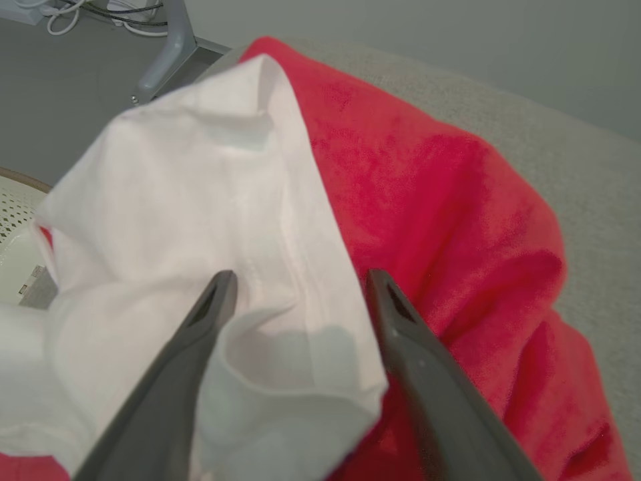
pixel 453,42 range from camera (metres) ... 0.441
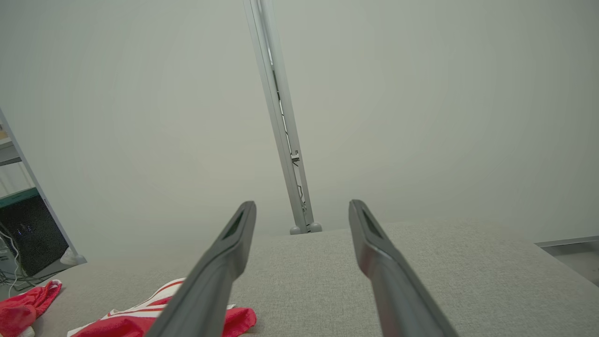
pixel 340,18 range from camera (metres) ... 0.588
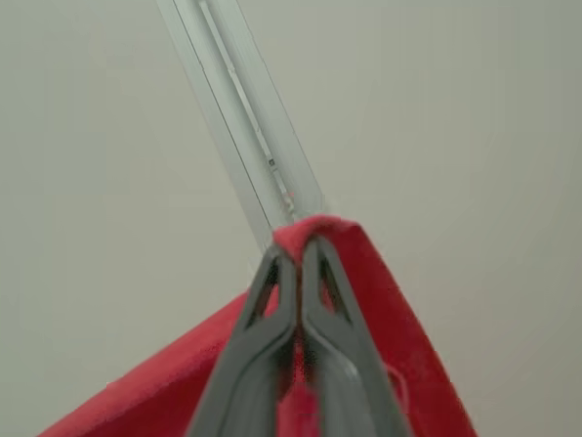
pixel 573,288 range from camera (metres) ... 0.338
